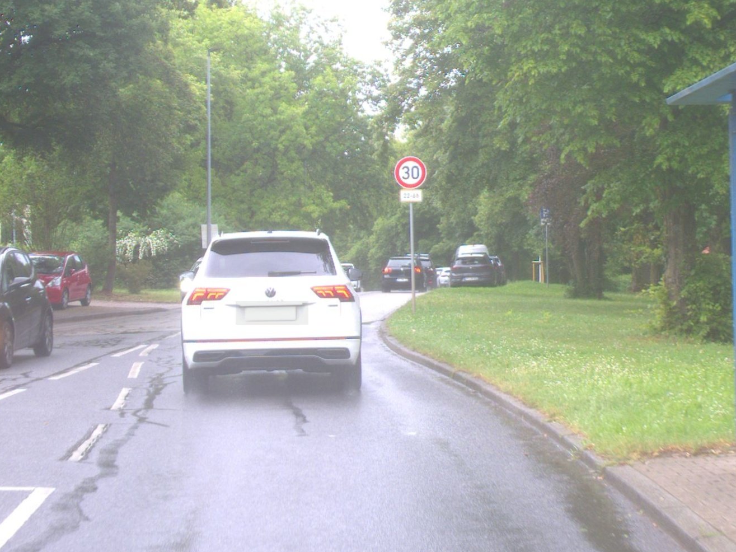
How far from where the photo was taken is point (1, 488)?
11641 mm

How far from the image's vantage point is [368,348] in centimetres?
1839

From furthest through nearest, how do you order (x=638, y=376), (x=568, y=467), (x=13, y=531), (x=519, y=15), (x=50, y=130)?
(x=50, y=130)
(x=519, y=15)
(x=638, y=376)
(x=568, y=467)
(x=13, y=531)

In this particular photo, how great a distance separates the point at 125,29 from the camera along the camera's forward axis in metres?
42.8

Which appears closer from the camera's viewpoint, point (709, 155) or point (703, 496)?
point (703, 496)

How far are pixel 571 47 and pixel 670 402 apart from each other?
29.8ft

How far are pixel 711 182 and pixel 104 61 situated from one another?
20.4 metres

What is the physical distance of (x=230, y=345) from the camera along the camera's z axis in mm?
18246

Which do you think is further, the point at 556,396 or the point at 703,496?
the point at 556,396

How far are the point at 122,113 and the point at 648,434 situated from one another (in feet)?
132

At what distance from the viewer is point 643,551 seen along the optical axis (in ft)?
30.3

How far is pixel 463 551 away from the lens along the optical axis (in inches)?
366

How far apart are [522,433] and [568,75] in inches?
417

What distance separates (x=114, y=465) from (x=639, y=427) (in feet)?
11.7

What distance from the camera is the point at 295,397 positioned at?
18615 millimetres

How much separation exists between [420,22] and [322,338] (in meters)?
38.8

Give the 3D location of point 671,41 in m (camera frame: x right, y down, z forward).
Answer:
(3.64, -2.80, 22.87)

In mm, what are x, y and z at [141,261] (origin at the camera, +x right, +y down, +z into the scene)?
(-8059, -504, 68638)

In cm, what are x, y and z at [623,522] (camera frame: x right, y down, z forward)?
(134, 129, 1007)

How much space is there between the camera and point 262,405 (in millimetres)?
18176

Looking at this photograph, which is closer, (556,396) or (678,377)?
(556,396)

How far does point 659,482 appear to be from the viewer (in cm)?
1126

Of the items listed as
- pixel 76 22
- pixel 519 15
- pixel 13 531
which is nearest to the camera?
pixel 13 531
